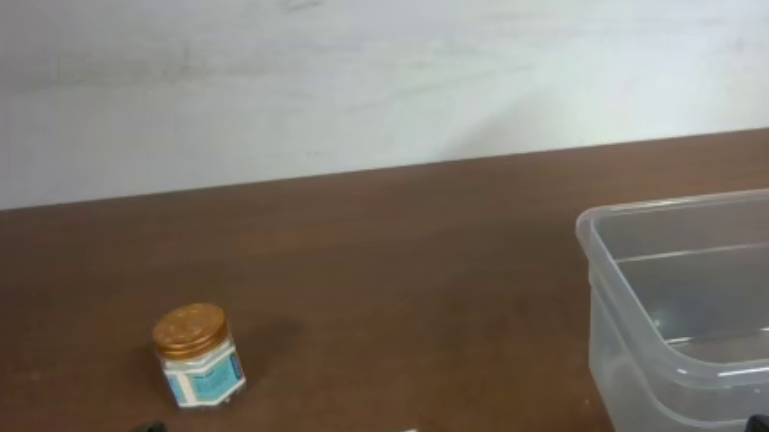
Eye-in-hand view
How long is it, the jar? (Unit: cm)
~5.9 centimetres
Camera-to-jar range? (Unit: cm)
~31.7 centimetres
